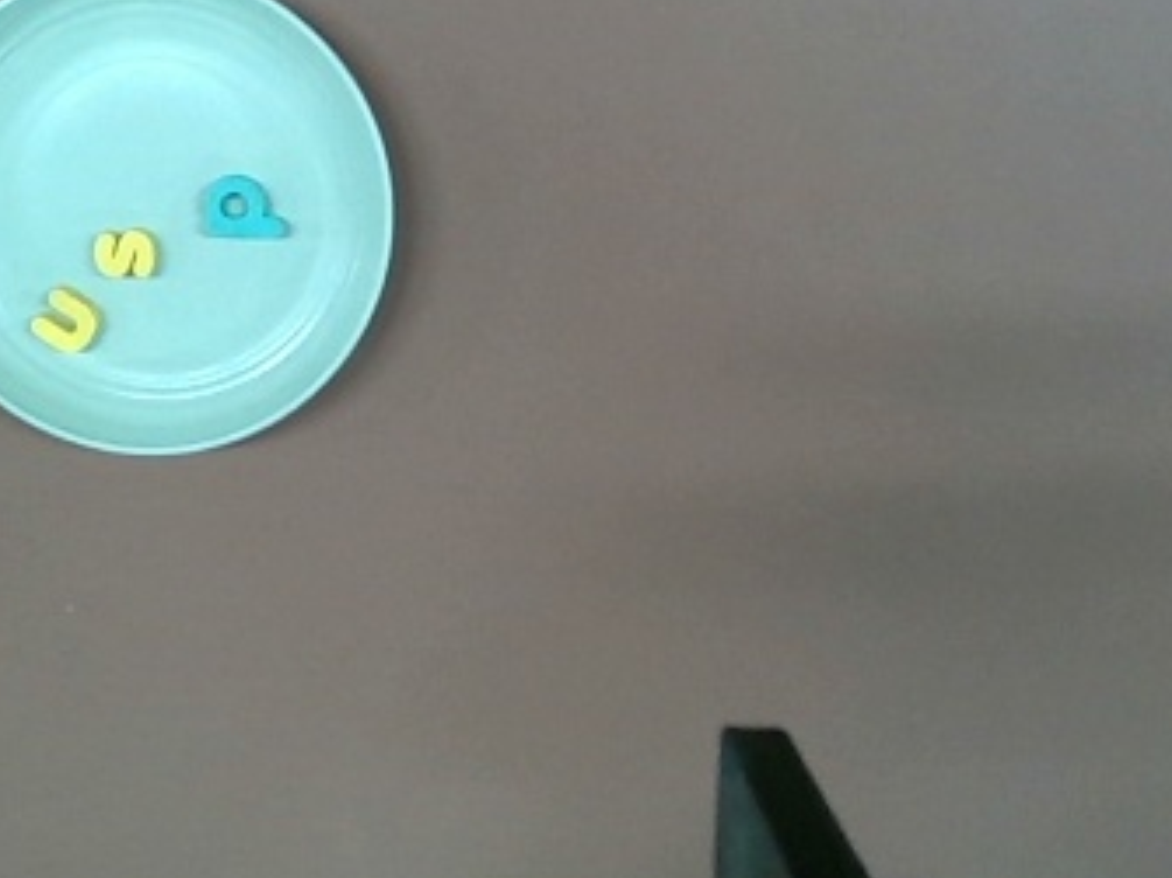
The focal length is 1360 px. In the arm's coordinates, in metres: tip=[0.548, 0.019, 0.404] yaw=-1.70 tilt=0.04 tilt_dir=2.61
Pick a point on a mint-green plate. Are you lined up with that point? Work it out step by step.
Mint-green plate: pixel (120, 85)
Going straight down, the gripper lands at: (399, 263)
Gap right in the image: about -0.112 m
Gap up in the image: about 0.074 m
Image right, in the arm's axes = (cos(yaw), sin(yaw)) = (cos(-1.70), sin(-1.70)) = (-0.129, -0.992)
Image up, in the arm's axes = (-sin(yaw), cos(yaw)) = (0.992, -0.129)
Move = gap right * image right + gap up * image up = -0.112 * (-0.129, -0.992) + 0.074 * (0.992, -0.129) = (0.088, 0.102) m
Goal = tip + move = (0.548, 0.019) + (0.088, 0.102) = (0.636, 0.121) m
Length of the move = sqrt(0.088^2 + 0.102^2) = 0.135 m
Lined up (within 0.02 m)? 0.135 >= 0.02, so no
